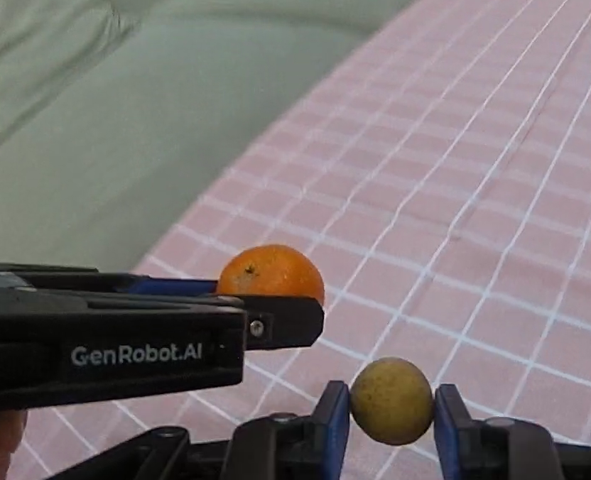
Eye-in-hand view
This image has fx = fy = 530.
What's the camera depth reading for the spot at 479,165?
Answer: The spot at 479,165 sits about 417 millimetres away.
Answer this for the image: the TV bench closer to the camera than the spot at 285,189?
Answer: This photo doesn't show any TV bench.
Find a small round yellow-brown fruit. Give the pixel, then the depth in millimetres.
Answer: 391,400, 136 millimetres
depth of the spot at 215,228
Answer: Looks like 465 millimetres.
